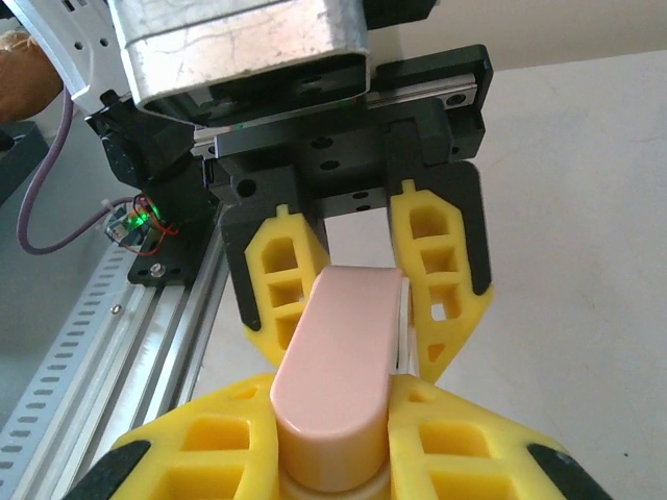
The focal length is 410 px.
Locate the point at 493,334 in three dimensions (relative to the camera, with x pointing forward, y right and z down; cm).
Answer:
(29.8, 11.8, 6.2)

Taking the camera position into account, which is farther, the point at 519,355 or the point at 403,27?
the point at 403,27

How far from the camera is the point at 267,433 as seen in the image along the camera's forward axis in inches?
2.62

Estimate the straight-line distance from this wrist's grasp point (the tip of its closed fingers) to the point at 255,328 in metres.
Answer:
0.043

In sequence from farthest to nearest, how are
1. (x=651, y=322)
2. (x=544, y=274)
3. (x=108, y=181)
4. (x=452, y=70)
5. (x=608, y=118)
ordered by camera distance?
(x=108, y=181) → (x=608, y=118) → (x=544, y=274) → (x=651, y=322) → (x=452, y=70)

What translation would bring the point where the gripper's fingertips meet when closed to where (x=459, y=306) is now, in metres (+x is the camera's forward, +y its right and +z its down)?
(0.030, 0.037, -0.016)

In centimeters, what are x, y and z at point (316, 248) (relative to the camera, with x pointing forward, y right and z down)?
(14.0, -0.5, -0.1)

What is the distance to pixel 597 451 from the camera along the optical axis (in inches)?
9.37

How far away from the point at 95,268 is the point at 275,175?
37.7cm

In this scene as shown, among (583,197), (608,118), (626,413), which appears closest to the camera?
(626,413)

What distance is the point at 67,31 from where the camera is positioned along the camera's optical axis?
0.291 meters

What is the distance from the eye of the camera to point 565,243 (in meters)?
0.340

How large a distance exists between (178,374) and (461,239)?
0.913 feet

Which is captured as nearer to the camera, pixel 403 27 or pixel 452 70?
pixel 452 70

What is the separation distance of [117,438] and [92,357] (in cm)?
8.4

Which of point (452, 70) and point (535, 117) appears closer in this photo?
point (452, 70)

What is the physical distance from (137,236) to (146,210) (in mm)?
31

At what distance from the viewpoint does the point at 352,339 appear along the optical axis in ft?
0.290

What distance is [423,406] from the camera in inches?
2.95

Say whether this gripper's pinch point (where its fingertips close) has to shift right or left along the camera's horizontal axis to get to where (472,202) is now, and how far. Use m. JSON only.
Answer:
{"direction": "right", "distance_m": 0.040}

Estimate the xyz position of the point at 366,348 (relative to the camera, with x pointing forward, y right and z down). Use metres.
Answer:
(0.086, 0.007, 0.021)

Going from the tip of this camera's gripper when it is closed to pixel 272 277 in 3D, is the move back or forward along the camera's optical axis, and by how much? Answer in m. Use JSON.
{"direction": "forward", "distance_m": 0.032}

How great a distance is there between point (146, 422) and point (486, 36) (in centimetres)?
63.0

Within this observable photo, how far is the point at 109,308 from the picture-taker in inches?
15.05

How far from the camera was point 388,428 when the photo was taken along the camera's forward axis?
7.1 centimetres

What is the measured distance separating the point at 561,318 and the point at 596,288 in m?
0.041

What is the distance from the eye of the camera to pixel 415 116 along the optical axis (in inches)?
4.84
